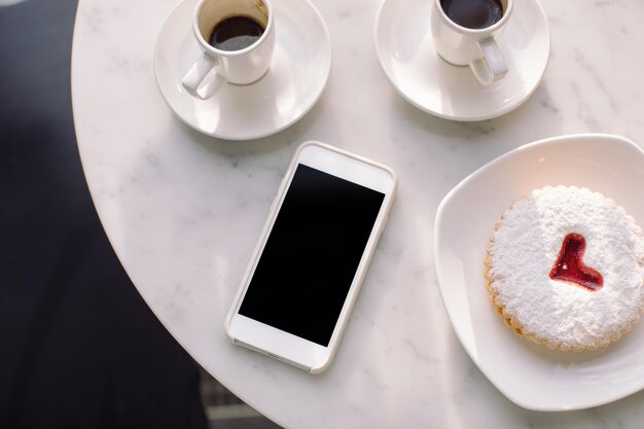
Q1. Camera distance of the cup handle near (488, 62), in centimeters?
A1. About 57.4 centimeters.

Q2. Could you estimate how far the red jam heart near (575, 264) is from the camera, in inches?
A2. 22.8 inches.

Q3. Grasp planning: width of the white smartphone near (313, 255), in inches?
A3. About 2.3 inches across.

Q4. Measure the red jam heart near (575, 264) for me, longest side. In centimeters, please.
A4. That's around 3.1 centimeters.

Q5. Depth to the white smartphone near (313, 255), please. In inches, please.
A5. It's roughly 23.7 inches from the lens.

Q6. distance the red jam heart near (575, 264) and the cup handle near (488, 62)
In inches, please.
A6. Around 4.6 inches.

